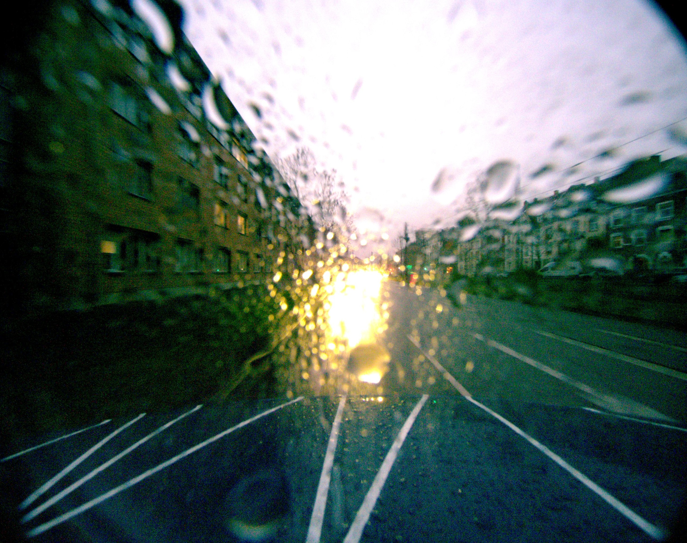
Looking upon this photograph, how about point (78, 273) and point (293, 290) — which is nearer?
point (78, 273)

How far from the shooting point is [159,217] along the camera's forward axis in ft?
40.1

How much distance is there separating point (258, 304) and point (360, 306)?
4793mm

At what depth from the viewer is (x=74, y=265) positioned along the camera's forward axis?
838 centimetres

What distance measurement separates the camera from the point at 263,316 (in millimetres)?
8475

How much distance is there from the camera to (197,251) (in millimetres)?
15814

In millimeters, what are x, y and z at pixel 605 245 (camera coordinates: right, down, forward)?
(41084, -4550, 38046)

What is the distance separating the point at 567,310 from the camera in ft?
27.4

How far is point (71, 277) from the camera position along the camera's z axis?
8.31m

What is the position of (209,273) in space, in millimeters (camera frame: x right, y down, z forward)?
(-9420, -41, 16806)

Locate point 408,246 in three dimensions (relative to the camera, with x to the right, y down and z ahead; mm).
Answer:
(10713, -4692, 40314)

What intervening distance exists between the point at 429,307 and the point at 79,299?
13.4 meters

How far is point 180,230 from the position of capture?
540 inches

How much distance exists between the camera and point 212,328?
6.44 metres

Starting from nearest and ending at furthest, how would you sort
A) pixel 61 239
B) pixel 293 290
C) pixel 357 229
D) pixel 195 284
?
pixel 61 239 → pixel 195 284 → pixel 293 290 → pixel 357 229

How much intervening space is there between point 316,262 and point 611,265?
60.6 meters

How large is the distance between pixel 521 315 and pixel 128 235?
636 inches

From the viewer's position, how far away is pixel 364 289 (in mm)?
22235

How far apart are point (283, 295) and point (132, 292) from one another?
7.04m

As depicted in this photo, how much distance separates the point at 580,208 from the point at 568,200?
8.24m

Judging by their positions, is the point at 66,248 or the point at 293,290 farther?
the point at 293,290

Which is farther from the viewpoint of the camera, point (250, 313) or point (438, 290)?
point (438, 290)

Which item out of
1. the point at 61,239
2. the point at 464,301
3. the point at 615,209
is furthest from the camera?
the point at 615,209
